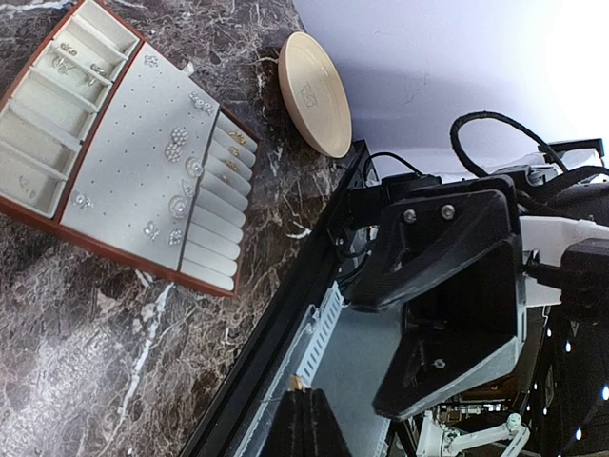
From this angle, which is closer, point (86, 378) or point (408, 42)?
point (86, 378)

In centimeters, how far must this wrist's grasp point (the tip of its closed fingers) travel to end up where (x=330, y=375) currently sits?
35.6

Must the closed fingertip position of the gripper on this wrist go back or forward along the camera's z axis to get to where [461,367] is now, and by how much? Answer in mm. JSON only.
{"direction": "forward", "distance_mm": 36}

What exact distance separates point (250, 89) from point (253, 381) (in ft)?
1.02

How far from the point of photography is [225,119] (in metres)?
0.27

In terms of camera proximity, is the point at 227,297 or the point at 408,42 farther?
the point at 408,42

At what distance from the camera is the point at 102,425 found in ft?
0.52

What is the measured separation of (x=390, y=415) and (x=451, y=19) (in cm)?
62.5

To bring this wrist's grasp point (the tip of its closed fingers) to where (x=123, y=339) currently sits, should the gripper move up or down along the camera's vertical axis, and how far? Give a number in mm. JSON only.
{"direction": "down", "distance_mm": 19}

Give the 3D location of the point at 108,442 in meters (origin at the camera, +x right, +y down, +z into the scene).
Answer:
(-0.124, 0.140, 0.160)

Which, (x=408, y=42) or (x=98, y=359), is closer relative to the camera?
(x=98, y=359)

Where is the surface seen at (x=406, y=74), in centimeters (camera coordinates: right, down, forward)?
(21.3, -30.0, 56.0)

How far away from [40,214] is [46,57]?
9.7 centimetres

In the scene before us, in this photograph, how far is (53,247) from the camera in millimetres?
157

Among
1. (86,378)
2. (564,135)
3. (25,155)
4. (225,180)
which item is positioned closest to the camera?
(25,155)

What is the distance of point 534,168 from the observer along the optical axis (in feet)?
0.82

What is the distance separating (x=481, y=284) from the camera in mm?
148

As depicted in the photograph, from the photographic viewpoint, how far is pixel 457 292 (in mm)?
162

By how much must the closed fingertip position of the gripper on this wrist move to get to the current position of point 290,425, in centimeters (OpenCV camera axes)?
(-0.4, -0.5, -2.0)

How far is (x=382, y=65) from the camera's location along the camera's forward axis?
56.6 centimetres

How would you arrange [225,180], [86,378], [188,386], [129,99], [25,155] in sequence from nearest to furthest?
[25,155], [86,378], [129,99], [188,386], [225,180]

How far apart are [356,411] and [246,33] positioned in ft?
1.89

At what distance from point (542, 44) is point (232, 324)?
67.4 centimetres

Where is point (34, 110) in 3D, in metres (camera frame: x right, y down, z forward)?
(-0.149, -0.068, 0.136)

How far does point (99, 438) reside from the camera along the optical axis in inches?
6.10

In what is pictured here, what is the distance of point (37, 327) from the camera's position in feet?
0.46

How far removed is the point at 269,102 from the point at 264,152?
73mm
